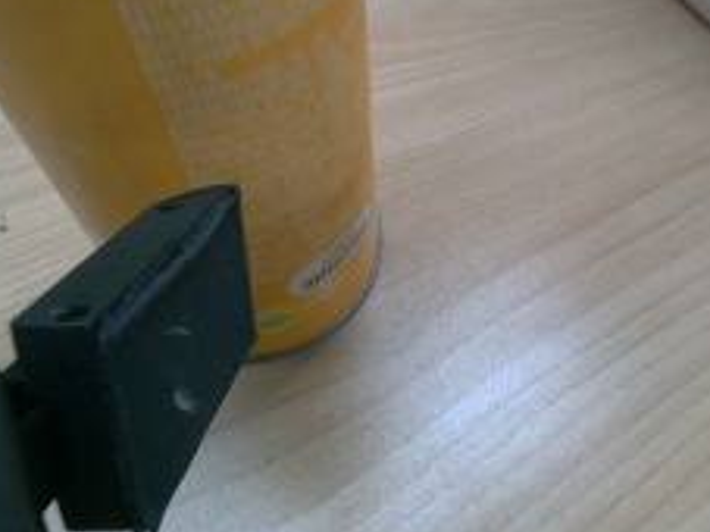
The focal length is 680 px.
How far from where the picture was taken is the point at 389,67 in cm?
23.0

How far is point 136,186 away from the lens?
0.111 m

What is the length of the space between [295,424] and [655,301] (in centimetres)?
10.0

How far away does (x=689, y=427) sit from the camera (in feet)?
0.523

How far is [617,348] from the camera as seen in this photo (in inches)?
6.76

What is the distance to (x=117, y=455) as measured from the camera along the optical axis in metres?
0.073

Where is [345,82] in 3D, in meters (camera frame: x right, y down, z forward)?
(-0.001, -0.032, 0.120)

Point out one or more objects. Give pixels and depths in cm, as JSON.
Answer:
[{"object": "can", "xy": [170, 32], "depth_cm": 9.9}]

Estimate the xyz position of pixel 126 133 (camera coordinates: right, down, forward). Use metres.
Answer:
(-0.034, -0.021, 0.111)

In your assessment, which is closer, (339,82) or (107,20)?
(107,20)

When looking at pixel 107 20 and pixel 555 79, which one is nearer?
pixel 107 20

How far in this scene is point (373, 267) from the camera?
182mm

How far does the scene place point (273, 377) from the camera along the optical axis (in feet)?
0.576

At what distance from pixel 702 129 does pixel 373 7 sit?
4.90 inches

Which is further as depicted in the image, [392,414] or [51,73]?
[392,414]

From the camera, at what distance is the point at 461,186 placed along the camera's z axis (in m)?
0.202

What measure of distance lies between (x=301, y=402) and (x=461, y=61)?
0.425ft

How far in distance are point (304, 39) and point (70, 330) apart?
0.197ft
